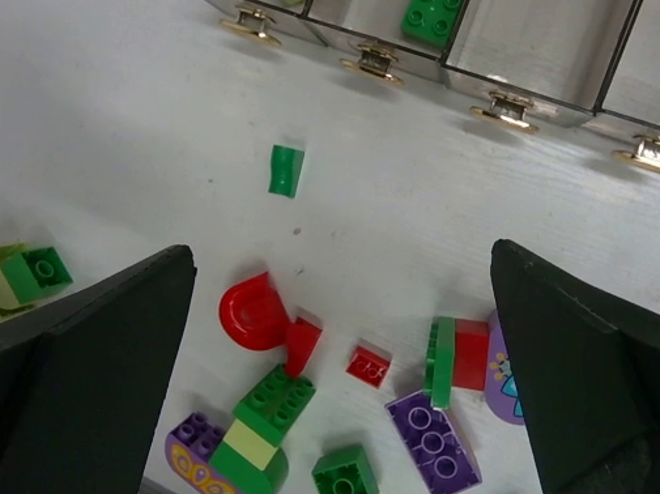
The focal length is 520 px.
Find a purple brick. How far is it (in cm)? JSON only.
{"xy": [442, 458], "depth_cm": 30.3}
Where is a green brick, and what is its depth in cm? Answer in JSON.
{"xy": [430, 16], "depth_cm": 30.3}
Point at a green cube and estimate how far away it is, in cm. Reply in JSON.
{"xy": [344, 471], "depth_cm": 32.1}
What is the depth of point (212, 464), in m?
0.322
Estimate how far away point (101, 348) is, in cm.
9.7
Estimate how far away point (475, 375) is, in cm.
28.8
